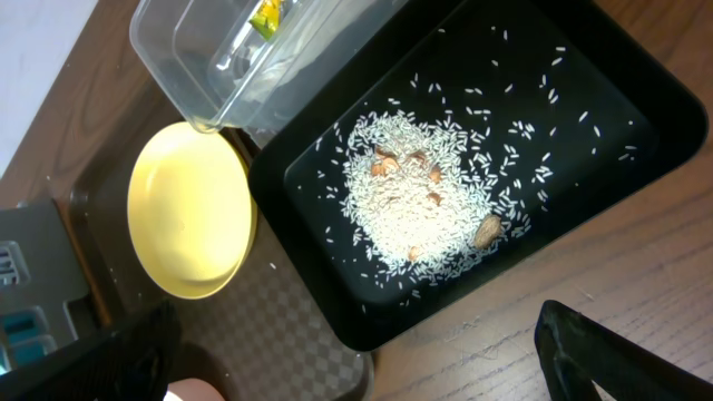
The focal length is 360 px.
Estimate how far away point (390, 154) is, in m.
0.302
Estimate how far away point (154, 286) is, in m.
0.434
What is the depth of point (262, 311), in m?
0.364
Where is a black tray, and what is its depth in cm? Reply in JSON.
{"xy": [439, 42], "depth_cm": 28.4}
